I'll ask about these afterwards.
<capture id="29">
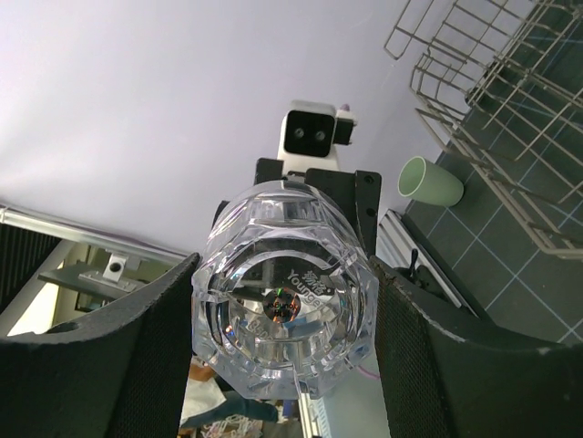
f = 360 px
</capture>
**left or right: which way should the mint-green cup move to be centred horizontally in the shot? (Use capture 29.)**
Left.

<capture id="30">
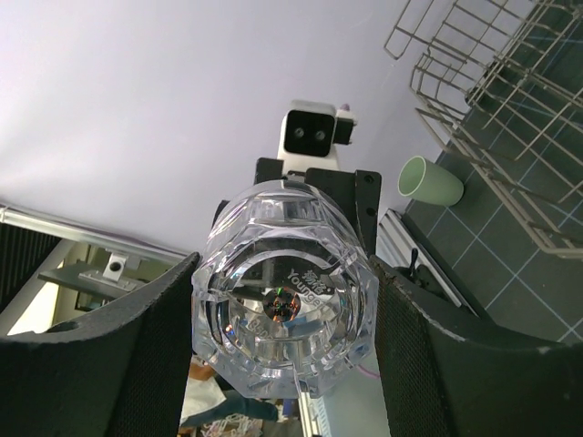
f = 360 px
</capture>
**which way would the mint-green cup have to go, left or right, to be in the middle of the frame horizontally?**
Left.

